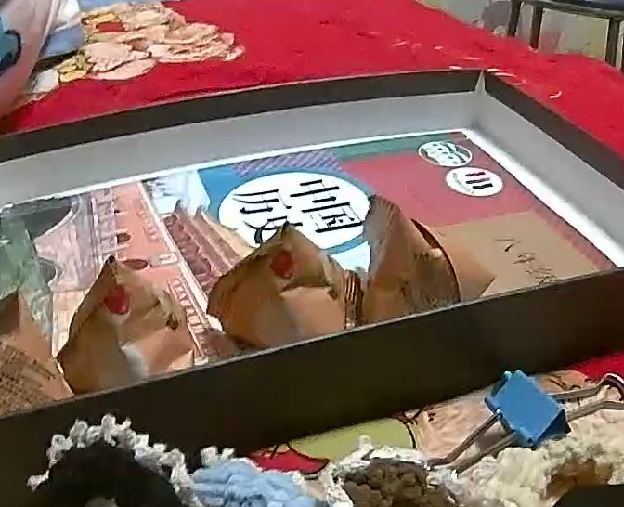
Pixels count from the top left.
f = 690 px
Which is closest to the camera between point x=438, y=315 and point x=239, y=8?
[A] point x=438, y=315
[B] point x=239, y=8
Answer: A
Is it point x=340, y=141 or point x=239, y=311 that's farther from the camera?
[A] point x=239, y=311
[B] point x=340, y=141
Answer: B
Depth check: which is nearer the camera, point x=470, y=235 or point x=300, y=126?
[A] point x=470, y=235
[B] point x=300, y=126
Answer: A
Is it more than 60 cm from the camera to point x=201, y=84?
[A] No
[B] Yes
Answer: A
